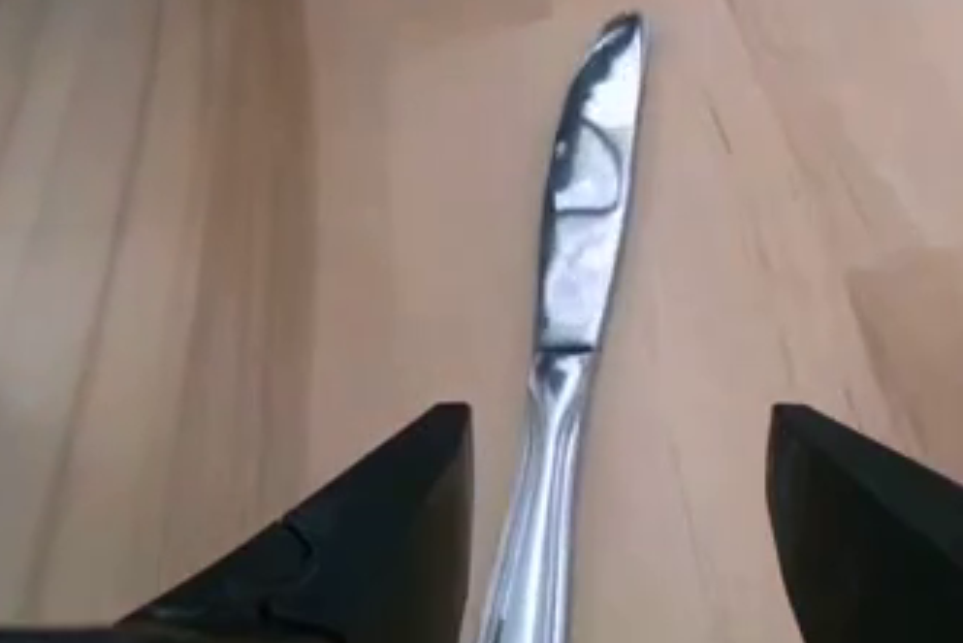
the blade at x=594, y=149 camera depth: 0.21 meters
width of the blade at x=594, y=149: 0.02 meters
